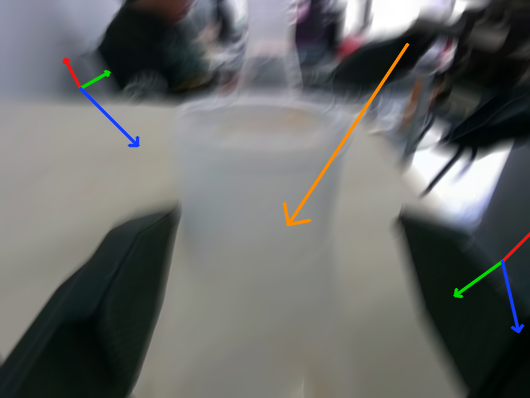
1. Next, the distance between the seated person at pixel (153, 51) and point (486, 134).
roughly 37.6 inches
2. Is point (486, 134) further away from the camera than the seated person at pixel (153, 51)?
no
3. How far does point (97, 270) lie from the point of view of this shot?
roughly 2.5 inches
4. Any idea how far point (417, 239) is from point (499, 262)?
roughly 1.0 inches
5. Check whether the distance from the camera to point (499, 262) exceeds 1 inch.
yes
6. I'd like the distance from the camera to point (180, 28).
roughly 40.2 inches
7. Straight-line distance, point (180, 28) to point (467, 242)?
roughly 44.9 inches
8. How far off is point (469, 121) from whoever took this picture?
roughly 6.1 inches
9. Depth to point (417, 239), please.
roughly 3.5 inches
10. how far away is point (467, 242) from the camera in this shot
roughly 2.8 inches
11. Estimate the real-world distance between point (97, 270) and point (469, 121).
roughly 6.7 inches
